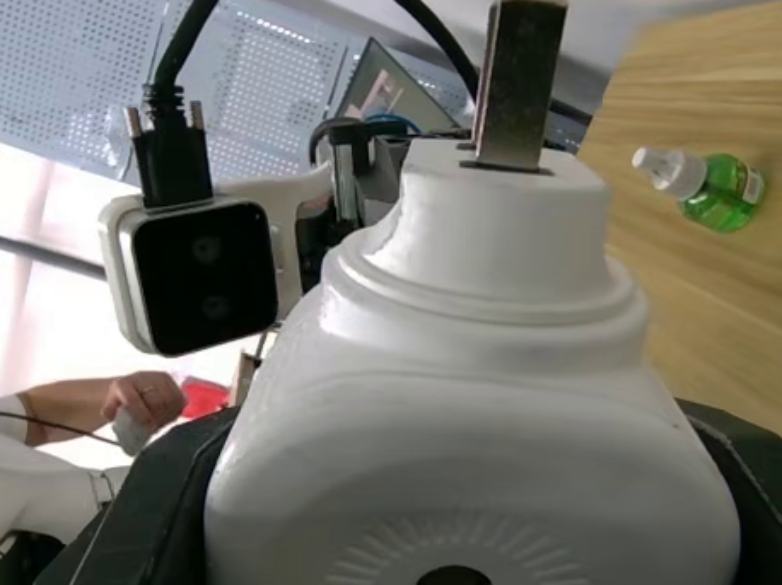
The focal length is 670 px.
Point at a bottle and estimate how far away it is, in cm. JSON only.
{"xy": [719, 190], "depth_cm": 41.6}
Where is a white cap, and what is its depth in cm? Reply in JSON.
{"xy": [678, 173], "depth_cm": 41.6}
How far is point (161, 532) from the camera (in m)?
0.065
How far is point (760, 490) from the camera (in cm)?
7.0
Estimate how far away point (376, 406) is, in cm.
6.3
